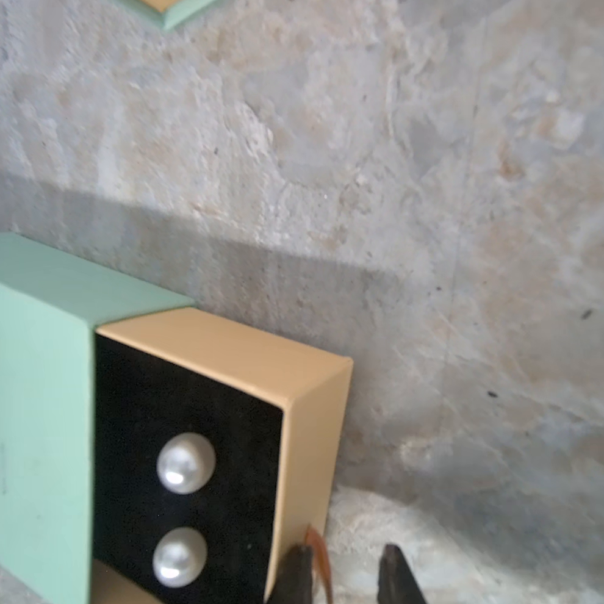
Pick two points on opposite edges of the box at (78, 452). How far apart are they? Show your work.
True span ≈ 9.5 cm
Edges: (28, 585), (143, 282)
Span in the image = √((143 - 28)² + (585 - 282)²) = 324 px
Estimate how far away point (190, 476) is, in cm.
9.9
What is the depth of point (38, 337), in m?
0.104
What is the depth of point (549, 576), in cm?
10.0
